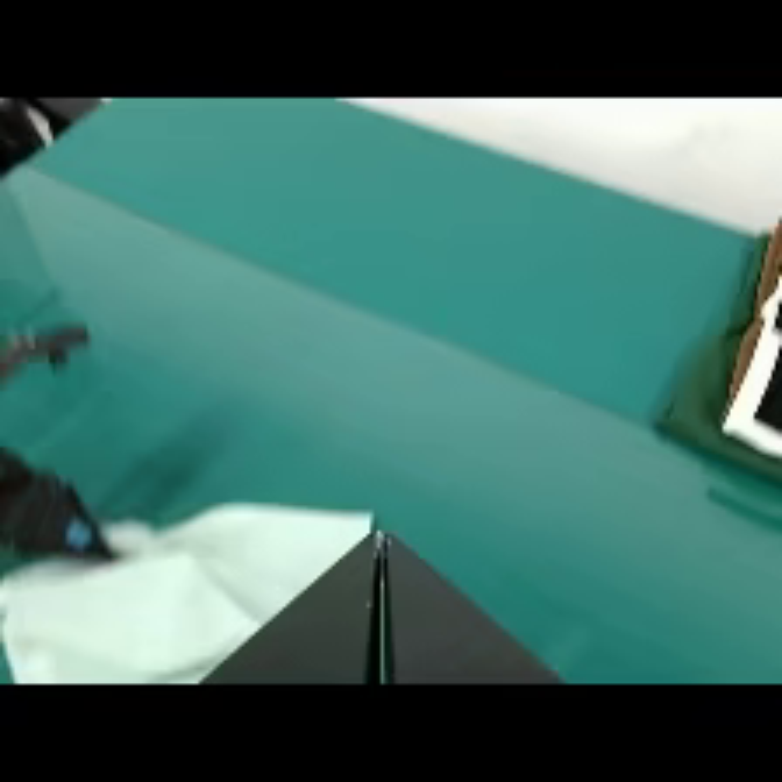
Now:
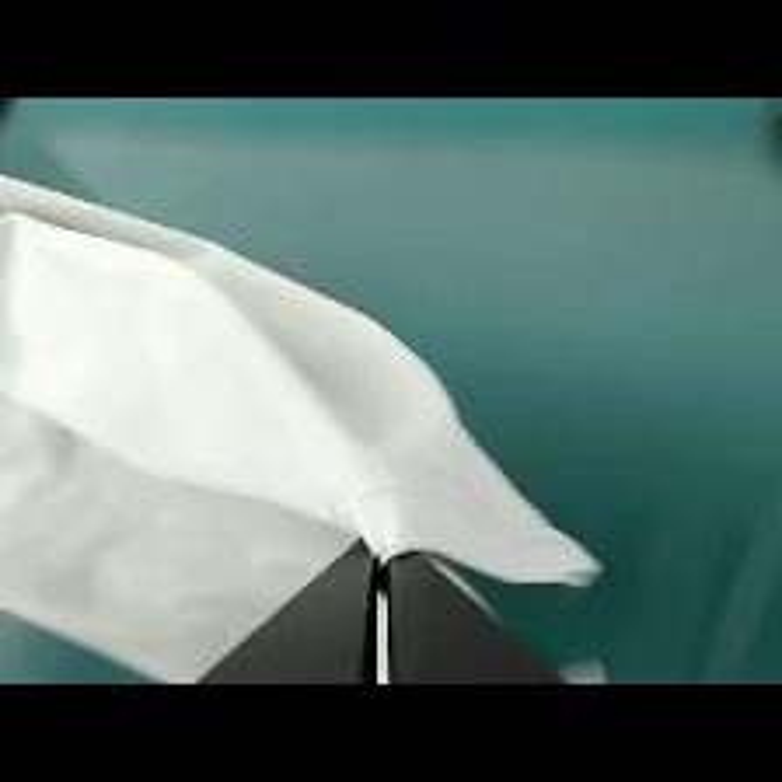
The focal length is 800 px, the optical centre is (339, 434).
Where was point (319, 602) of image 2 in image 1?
on the gripper
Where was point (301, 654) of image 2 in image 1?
on the gripper
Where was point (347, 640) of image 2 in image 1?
on the gripper
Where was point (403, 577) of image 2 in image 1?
on the gripper
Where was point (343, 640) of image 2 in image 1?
on the gripper
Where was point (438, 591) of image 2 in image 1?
on the gripper
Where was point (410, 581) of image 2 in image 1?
on the gripper
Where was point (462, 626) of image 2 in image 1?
on the gripper
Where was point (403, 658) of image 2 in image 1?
on the gripper
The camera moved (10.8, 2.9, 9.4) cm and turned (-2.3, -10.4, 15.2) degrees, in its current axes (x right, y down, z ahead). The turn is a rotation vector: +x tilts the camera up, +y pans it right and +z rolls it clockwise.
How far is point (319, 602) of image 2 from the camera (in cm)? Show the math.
Same point in image 1: it moves with the camera, so can't triangulate
Estimated depth ~ 13.0 cm
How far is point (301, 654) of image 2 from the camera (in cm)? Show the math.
Same point in image 1: it moves with the camera, so can't triangulate
Estimated depth ~ 11.2 cm
